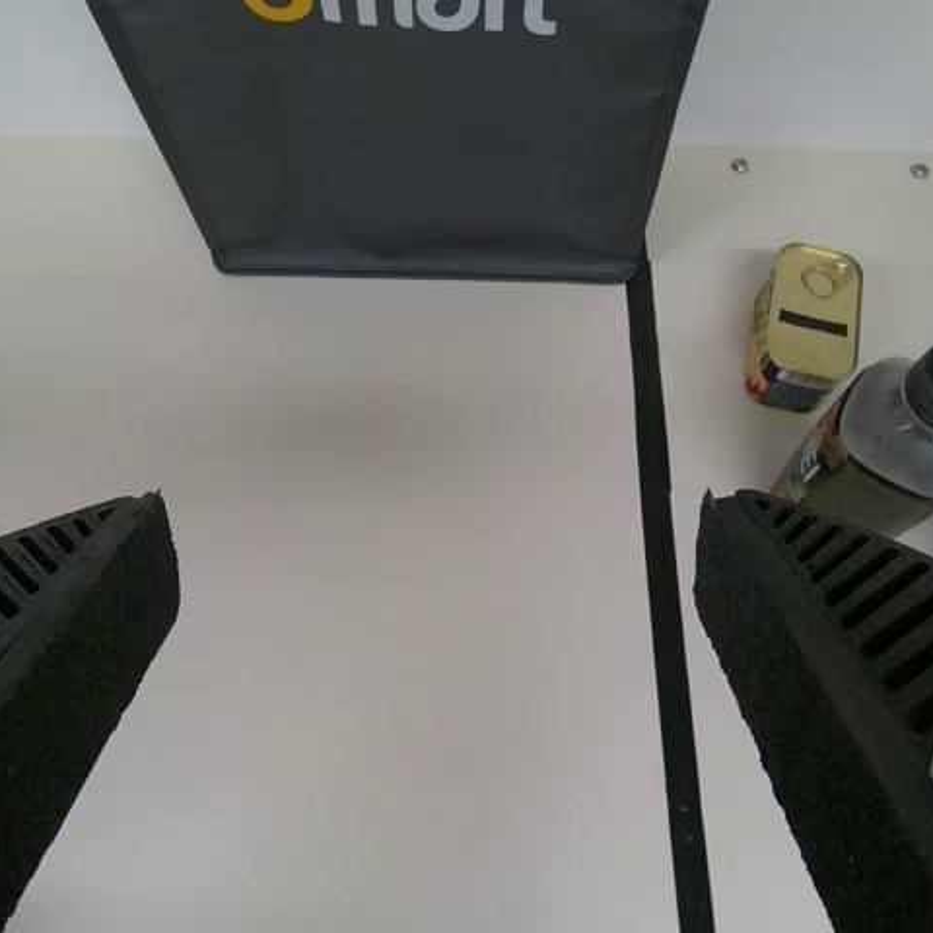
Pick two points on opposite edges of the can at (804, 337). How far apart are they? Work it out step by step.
Actual size ≈ 10.9 cm
Edge pixels: (793, 408), (819, 247)
Size in the image = √((819 − 793)² + (408 − 247)²) = 163 px
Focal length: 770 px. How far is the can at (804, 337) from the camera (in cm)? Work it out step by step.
Distance = focal length × actual size / size in the image = 770 × 10.9 / 163 = 51.5 cm
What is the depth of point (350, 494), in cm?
47.3
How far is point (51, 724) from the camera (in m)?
0.08
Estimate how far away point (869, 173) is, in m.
0.59
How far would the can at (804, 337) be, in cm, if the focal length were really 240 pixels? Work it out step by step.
Distance = focal length × actual size / size in the image = 240 × 10.9 / 163 = 16.0 cm
